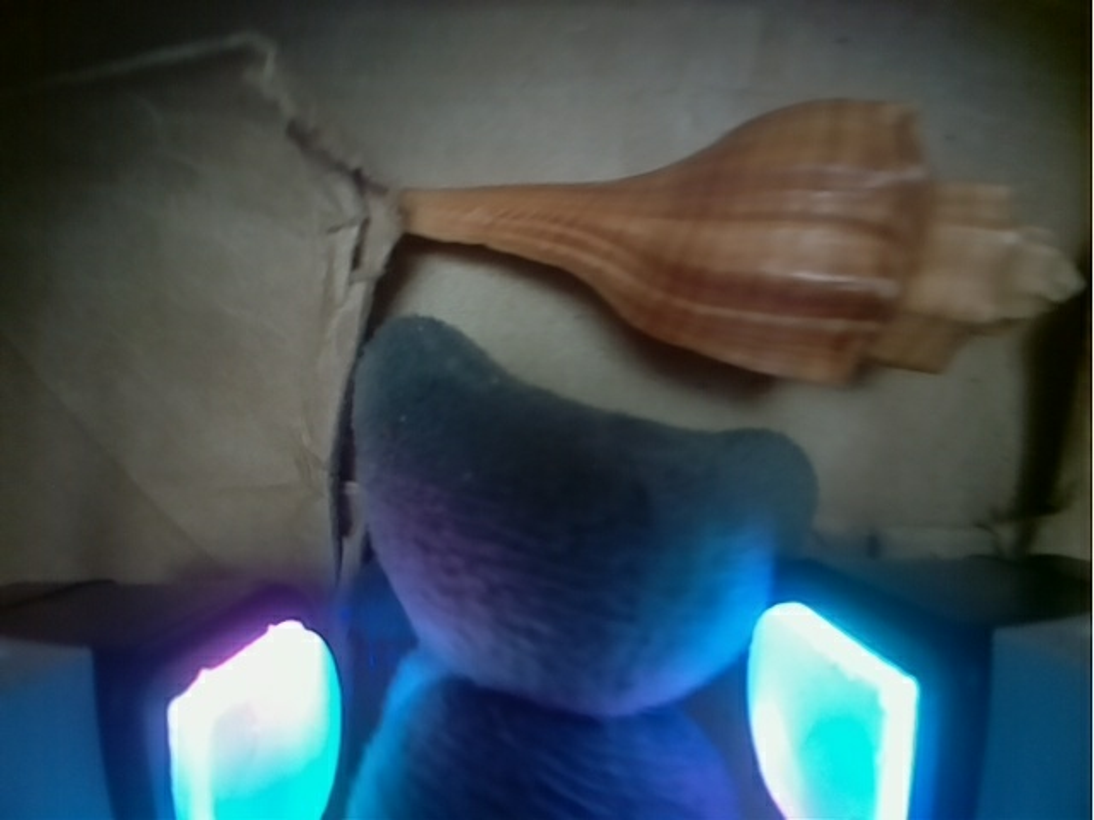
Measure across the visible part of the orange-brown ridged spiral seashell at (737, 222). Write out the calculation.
Actual size: about 2.5 cm
Endpoints: (727, 134), (755, 371)
Size in the image = sqrt((755 - 727)^2 + (371 - 134)^2) = 239 px
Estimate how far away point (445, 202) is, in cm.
7.1
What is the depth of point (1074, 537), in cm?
7.5
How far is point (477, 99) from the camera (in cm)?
7.4
